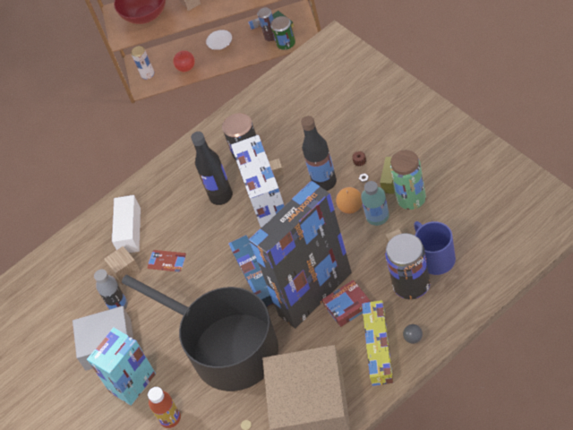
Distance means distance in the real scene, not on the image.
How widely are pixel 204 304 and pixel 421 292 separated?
18.87 inches

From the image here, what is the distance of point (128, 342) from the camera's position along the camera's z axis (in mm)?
2564

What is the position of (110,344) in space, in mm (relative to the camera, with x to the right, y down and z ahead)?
(-376, 276, 2570)

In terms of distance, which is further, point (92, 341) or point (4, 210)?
point (4, 210)

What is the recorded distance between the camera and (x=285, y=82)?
10.226 feet

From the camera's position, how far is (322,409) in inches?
96.52

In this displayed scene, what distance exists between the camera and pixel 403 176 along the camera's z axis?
2.70 meters

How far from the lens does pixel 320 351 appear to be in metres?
2.53

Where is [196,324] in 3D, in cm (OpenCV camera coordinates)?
(-20.1, 24.5, 268.2)

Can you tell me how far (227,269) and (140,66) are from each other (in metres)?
1.85

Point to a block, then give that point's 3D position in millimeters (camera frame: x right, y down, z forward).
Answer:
(126,223), at (-382, 20, 2877)

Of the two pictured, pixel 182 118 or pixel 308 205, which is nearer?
pixel 308 205

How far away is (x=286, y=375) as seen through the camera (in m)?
2.51

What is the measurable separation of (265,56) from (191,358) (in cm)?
213.9

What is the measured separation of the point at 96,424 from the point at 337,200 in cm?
74.9

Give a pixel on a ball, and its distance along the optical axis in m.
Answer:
(413, 333), 2.574 m

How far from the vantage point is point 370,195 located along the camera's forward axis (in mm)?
2729

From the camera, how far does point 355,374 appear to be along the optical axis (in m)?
2.59

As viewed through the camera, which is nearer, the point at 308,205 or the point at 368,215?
the point at 308,205
